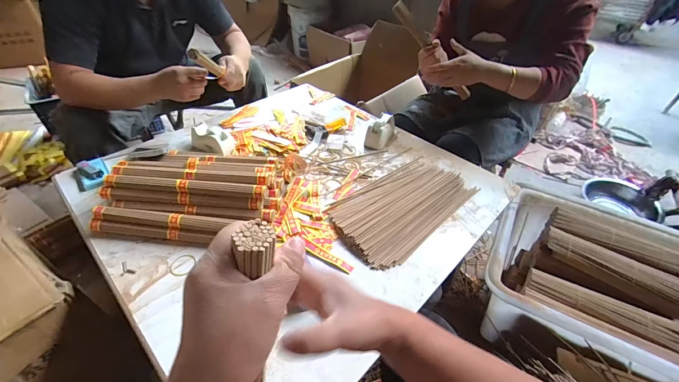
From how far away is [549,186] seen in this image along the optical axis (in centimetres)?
139.6

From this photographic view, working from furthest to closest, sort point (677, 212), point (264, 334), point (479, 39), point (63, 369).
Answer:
point (677, 212), point (479, 39), point (63, 369), point (264, 334)

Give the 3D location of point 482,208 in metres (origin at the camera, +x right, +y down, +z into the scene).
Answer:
(0.318, 0.038, 0.706)

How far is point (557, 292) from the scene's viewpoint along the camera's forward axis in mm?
766

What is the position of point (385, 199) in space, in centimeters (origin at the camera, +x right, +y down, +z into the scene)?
(10.2, 1.9, 70.0)

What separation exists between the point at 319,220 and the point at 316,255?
0.284 feet

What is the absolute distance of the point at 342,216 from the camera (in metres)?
0.655

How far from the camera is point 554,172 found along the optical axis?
4.693 feet

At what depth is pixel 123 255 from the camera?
0.582 m

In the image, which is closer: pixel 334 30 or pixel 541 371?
pixel 541 371

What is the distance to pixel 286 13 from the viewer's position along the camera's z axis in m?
2.239

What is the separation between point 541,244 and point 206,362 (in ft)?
3.022

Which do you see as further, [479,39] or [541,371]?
[479,39]

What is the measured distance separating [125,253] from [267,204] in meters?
0.269

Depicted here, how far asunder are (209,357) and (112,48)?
1045mm

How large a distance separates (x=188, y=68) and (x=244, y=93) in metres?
0.368

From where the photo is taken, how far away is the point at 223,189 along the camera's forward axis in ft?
2.042

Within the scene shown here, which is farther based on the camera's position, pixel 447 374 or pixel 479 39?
pixel 479 39

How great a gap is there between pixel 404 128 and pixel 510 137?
0.338 meters

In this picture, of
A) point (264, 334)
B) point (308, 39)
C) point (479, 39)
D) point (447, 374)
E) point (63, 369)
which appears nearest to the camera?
point (264, 334)

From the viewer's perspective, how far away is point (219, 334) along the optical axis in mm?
174

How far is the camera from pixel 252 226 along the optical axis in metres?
0.195

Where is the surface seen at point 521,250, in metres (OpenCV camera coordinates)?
(0.564, 0.184, 0.987)
